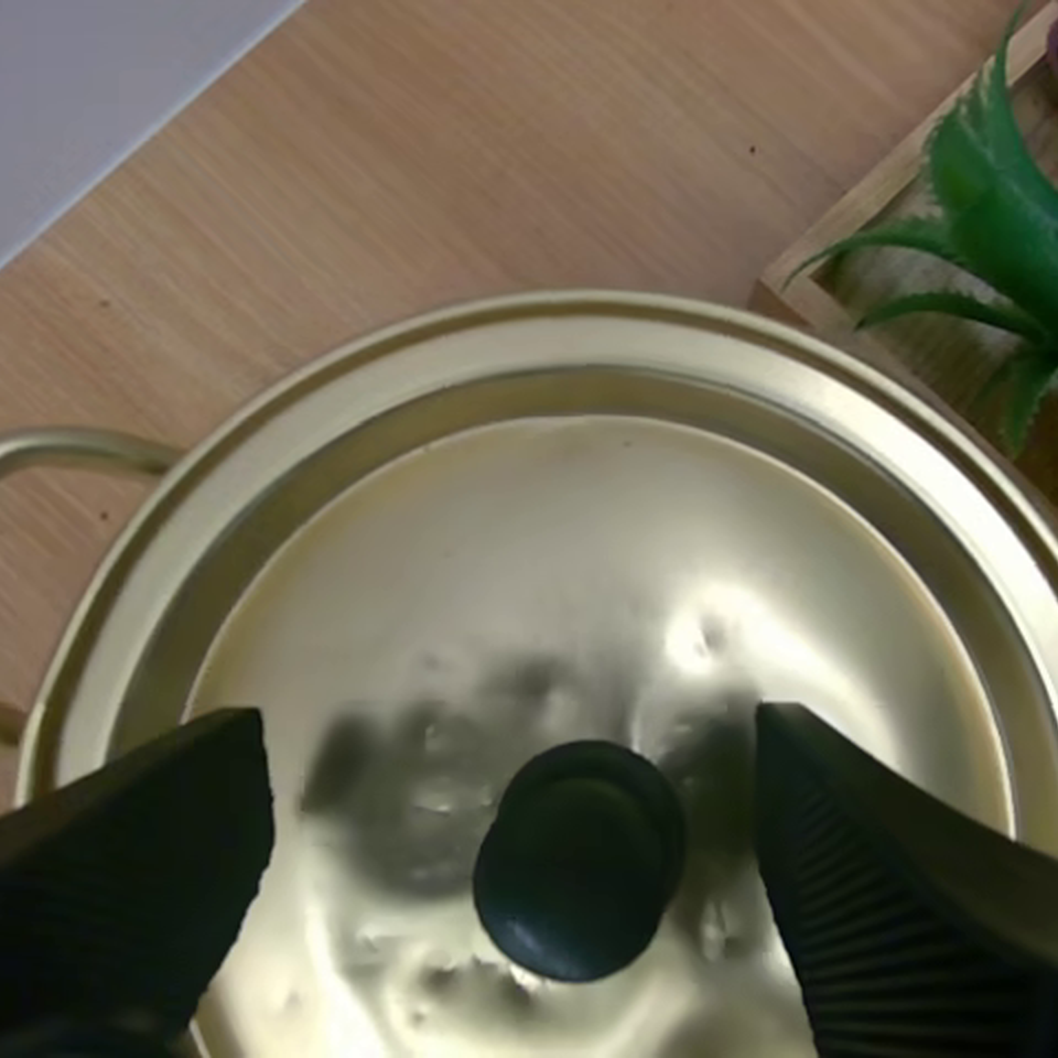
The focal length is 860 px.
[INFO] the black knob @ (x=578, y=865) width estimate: 2.3 cm
